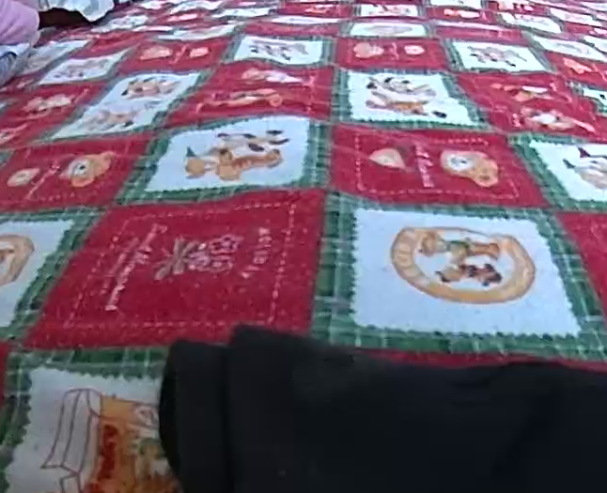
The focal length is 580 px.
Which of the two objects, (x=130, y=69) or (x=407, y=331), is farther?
(x=130, y=69)

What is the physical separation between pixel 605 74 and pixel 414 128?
29.1 cm

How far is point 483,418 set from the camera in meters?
0.113

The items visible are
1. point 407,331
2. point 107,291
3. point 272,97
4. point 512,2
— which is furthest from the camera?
point 512,2

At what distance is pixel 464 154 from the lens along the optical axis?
0.282 metres

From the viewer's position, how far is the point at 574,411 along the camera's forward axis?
0.116m

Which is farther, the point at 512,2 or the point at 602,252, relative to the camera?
the point at 512,2

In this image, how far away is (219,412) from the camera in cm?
11.6

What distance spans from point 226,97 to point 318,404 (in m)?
0.296

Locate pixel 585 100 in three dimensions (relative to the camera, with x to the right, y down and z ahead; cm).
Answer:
(20.7, -11.9, 38.8)

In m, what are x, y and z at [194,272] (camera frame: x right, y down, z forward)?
(-0.037, 0.008, 0.197)

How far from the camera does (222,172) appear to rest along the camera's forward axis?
0.266 metres

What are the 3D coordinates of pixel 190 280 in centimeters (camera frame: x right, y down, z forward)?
(-3.8, 1.1, 19.3)

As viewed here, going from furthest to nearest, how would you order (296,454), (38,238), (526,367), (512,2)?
(512,2)
(38,238)
(526,367)
(296,454)

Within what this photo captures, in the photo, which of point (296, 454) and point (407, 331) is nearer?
point (296, 454)

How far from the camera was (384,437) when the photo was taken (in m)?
0.109

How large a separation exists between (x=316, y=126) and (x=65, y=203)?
13.4cm

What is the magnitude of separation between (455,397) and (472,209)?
0.127m

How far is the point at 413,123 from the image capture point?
320 millimetres

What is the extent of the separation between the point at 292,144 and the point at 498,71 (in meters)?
0.240

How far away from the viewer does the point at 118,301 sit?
18.7 cm

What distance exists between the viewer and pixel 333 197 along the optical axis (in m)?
0.236

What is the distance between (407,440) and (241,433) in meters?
0.033
